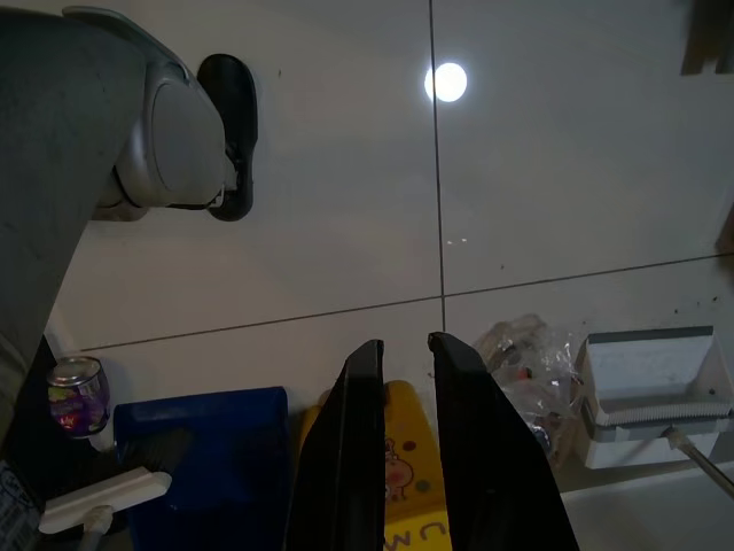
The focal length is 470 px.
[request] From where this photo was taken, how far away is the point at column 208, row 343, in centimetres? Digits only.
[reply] 66.5
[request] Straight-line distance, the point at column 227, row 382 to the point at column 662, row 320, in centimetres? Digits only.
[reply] 67.1
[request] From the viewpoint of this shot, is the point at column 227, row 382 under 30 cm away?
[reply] No
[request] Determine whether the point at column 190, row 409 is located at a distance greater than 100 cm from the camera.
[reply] No
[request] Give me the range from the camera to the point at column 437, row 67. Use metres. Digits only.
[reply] 0.571
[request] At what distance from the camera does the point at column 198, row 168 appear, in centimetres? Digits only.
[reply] 28.7
